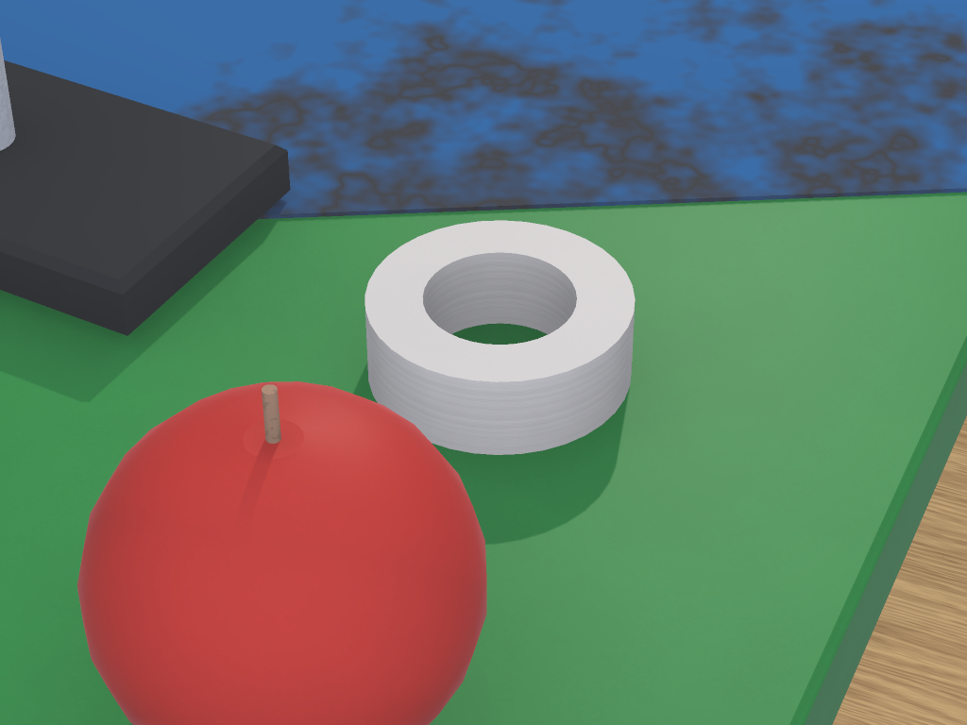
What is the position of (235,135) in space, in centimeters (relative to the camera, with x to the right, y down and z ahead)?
(-5.8, -5.3, 51.3)

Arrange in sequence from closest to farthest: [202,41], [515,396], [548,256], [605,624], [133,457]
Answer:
[133,457], [605,624], [515,396], [548,256], [202,41]

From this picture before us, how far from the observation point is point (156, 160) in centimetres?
50.5

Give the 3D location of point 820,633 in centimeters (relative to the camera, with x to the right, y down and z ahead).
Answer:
(6.2, 5.0, 40.8)

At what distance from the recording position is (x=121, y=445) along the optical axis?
1.479 feet

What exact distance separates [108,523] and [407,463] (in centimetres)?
4.9

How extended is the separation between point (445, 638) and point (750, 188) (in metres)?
0.200

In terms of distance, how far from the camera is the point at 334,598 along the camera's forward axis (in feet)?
1.121

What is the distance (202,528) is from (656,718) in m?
0.096

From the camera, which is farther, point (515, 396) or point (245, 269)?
point (245, 269)

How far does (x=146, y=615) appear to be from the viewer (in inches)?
13.62

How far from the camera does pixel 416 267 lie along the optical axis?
467 millimetres

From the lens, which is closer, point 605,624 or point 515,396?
point 605,624

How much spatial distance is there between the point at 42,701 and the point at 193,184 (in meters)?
0.144

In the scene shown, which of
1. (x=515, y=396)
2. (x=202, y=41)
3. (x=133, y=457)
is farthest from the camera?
(x=202, y=41)

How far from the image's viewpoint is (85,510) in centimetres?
43.5

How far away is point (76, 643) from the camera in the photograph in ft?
1.335

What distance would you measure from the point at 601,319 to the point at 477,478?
0.137ft

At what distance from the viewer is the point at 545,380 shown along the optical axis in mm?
438

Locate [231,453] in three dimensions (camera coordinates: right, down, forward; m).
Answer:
(-0.040, 0.015, 0.352)

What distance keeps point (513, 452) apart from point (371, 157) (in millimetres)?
113

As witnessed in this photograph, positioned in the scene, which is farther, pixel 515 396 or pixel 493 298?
pixel 493 298

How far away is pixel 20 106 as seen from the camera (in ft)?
1.716
